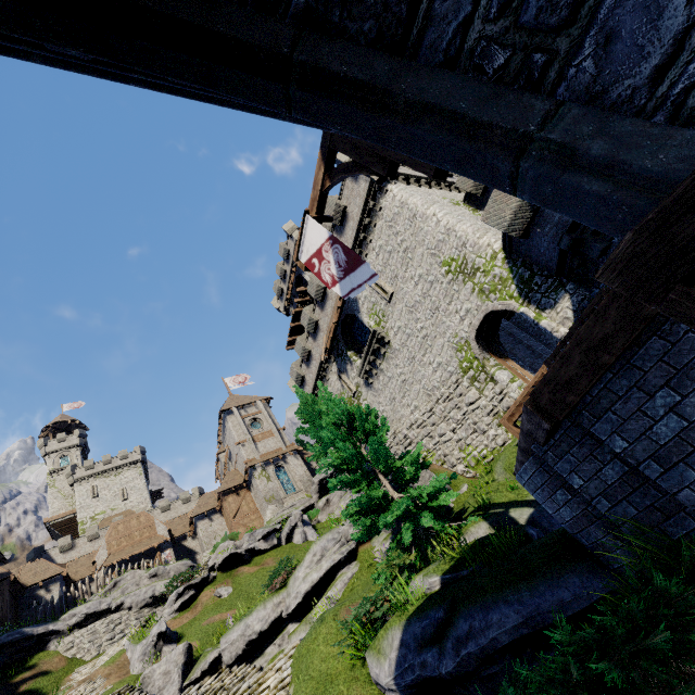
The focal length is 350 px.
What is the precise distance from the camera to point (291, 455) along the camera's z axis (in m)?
42.1

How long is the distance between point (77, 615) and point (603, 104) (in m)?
36.6

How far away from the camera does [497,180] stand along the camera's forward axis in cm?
206

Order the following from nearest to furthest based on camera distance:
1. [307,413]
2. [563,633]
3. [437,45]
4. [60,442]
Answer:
[437,45]
[563,633]
[307,413]
[60,442]

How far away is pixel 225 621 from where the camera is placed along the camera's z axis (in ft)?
62.3

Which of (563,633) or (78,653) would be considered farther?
(78,653)

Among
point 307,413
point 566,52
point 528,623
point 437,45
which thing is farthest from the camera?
point 307,413

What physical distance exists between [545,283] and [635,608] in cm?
1335

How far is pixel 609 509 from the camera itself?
4.44 meters

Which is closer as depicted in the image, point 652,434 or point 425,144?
point 425,144

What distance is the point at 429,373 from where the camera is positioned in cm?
1994

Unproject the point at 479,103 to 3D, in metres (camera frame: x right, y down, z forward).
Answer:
(0.74, -1.38, 1.96)

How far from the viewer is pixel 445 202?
19.6m

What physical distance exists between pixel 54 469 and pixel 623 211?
8200 centimetres

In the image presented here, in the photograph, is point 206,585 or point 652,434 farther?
point 206,585

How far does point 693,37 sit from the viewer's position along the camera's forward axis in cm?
147

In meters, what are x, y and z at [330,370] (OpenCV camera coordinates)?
(-1.37, 1.90, 28.22)

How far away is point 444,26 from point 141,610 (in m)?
35.8

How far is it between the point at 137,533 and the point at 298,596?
1244 inches

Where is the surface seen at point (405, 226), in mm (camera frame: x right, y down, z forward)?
(3268, -6811, 19547)

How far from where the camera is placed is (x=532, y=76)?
191cm

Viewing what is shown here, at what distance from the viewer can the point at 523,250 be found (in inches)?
566

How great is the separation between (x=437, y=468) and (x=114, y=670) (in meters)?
19.1
